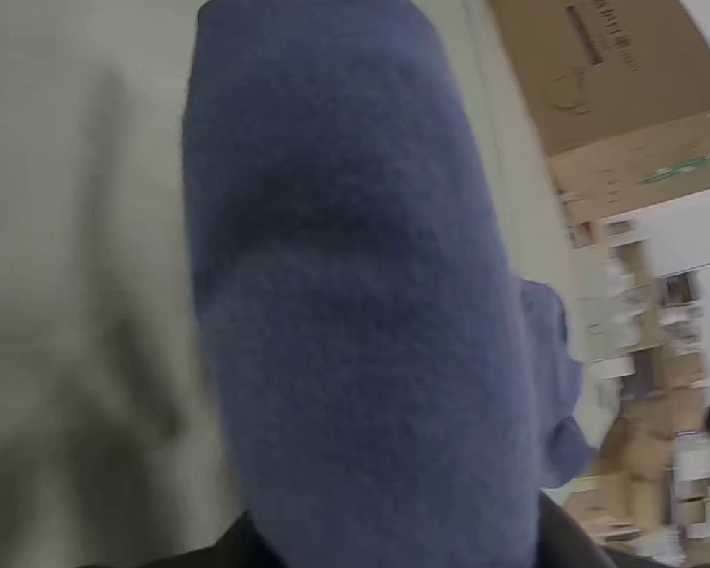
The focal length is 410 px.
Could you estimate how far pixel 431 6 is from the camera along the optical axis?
15.10 inches

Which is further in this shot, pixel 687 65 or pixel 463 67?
pixel 687 65

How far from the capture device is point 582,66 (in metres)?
0.774

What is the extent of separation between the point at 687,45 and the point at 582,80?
0.930 ft

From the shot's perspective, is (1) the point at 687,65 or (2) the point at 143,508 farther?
(1) the point at 687,65

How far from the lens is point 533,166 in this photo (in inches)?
26.27

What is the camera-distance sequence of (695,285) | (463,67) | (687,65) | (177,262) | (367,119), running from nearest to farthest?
(367,119)
(177,262)
(463,67)
(687,65)
(695,285)

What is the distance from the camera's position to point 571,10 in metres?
0.797

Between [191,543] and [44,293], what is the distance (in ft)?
0.242

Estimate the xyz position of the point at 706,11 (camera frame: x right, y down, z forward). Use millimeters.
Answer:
(1191, -954, 837)

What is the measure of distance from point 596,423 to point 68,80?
0.823 metres

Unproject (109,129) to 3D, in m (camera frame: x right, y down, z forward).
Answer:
(-0.069, -0.041, 0.096)

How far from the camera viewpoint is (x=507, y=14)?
35.98 inches

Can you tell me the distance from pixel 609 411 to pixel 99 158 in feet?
3.271

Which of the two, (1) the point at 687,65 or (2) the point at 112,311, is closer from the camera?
(2) the point at 112,311

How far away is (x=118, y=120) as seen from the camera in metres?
0.098

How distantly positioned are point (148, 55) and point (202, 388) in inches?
4.06

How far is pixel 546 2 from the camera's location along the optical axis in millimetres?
844

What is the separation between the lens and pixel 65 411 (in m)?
0.078

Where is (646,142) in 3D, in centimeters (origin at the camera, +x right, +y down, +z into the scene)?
(64.8, -31.9, 72.5)

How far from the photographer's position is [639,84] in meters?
0.685

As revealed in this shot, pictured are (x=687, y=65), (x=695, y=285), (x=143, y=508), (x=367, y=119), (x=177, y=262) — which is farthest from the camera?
(x=695, y=285)
